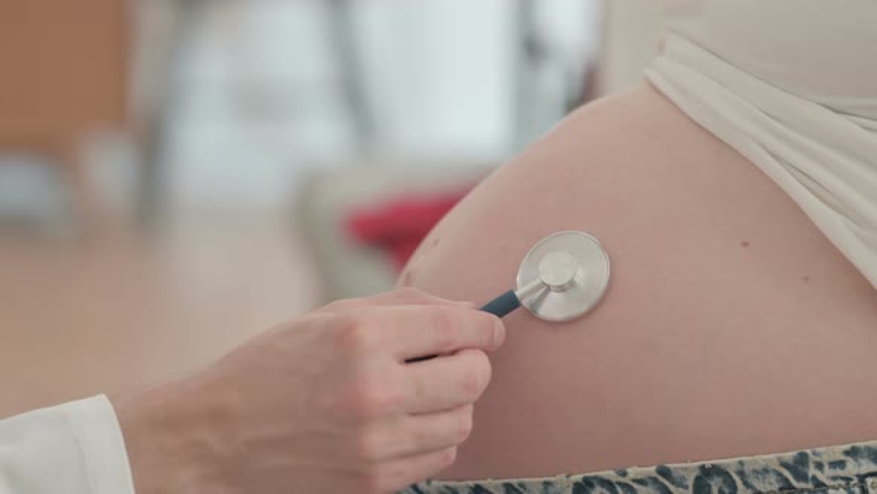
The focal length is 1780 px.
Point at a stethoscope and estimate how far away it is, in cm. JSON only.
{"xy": [558, 278], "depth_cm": 84.7}
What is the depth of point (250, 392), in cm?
82.3
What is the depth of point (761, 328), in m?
0.830
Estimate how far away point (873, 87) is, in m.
0.844
